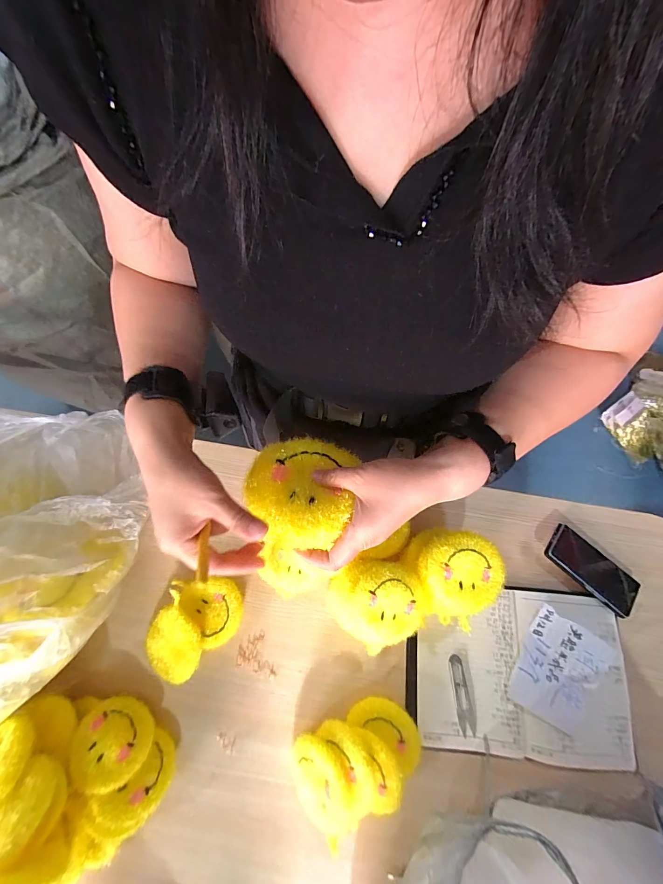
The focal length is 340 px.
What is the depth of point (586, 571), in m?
0.60
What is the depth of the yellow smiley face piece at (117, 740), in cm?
52.2
